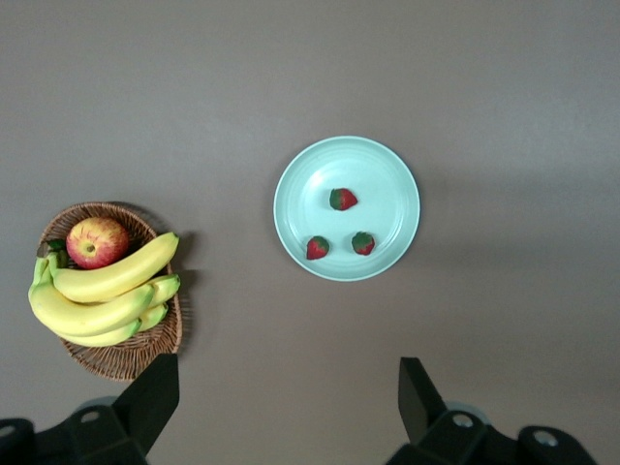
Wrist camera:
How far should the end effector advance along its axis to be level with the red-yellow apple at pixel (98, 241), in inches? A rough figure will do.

13 inches

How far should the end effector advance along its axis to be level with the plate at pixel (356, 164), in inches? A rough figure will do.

14 inches

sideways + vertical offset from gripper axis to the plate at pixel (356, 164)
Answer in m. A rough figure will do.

0.07 metres to the right, 0.13 metres up

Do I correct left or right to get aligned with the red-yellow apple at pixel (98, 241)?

left

